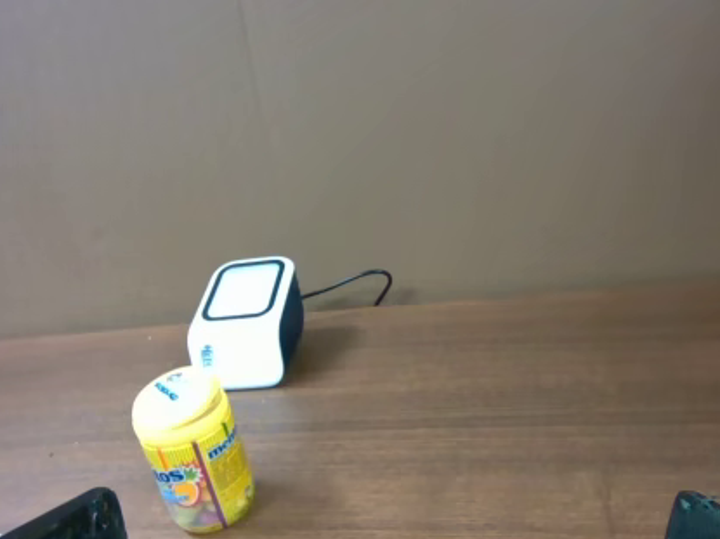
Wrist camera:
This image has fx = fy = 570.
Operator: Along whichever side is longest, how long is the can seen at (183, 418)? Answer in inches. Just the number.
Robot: 4.1
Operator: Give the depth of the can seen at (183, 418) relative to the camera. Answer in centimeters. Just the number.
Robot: 32.6
